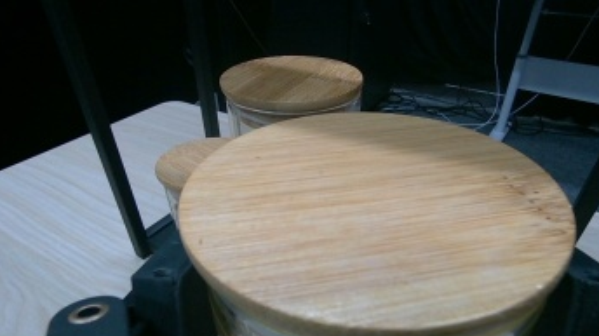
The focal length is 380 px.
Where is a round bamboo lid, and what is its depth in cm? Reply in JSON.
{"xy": [375, 227], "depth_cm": 6.6}
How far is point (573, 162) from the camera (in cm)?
166.7
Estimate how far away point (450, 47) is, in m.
1.948
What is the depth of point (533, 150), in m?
1.750
